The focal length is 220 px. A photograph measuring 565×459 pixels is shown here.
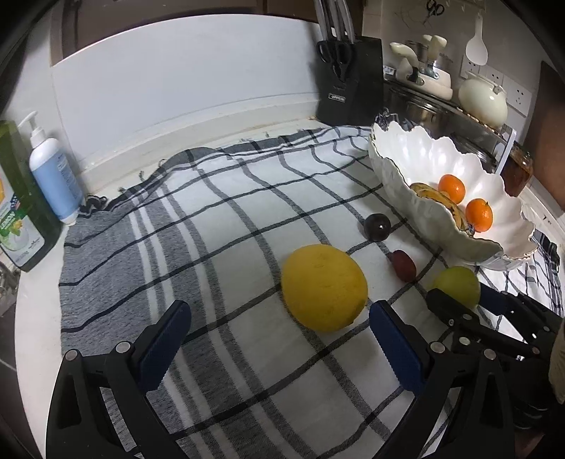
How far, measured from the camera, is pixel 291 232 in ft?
0.687

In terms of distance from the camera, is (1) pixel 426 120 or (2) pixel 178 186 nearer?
(2) pixel 178 186

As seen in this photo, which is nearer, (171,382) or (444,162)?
(171,382)

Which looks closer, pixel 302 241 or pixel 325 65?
pixel 302 241

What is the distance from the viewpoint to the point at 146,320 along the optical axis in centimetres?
14.3

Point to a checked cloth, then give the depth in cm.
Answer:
[219, 219], 22.0 cm

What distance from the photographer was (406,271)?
165 mm

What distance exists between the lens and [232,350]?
0.443 feet

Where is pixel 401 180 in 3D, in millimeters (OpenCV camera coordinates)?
(109, -53, 168)

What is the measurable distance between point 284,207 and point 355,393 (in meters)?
0.190

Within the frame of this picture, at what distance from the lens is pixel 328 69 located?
33.9cm

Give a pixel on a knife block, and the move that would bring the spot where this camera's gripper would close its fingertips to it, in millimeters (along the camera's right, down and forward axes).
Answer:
[350,81], offset (142, -353, 206)

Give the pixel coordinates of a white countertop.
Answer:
(39, 318)

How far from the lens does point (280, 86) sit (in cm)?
37.6

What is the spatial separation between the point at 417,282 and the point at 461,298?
5.5 centimetres

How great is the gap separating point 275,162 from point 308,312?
0.232 meters

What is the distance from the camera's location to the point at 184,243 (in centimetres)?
19.8

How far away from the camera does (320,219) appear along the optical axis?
0.729 ft

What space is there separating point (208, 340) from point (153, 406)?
0.070m

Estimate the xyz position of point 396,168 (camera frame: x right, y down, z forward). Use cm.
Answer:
(10.5, -6.3, 16.7)
